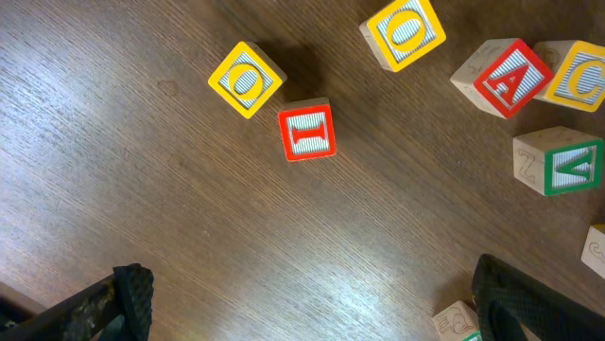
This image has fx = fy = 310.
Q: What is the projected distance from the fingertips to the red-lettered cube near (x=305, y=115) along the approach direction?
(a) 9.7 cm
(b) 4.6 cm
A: a
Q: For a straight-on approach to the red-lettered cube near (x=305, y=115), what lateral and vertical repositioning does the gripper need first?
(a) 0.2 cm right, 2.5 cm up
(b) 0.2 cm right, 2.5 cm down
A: a
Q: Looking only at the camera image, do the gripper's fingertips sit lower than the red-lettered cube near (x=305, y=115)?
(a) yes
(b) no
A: a
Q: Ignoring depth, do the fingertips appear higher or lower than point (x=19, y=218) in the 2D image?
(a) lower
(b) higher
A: a
